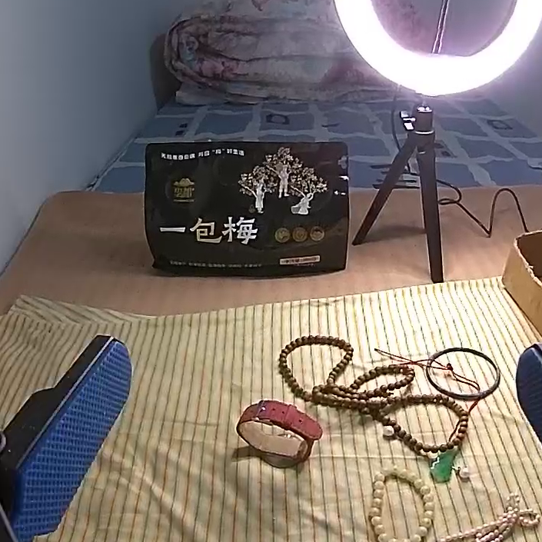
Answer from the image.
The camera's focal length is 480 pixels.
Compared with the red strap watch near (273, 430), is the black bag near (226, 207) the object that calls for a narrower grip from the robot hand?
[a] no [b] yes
[a]
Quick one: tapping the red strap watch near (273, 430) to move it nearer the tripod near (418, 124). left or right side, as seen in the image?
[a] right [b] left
[b]
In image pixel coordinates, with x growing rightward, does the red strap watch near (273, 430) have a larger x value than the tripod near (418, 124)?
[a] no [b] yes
[a]
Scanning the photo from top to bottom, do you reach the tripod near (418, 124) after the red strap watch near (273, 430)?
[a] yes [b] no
[b]
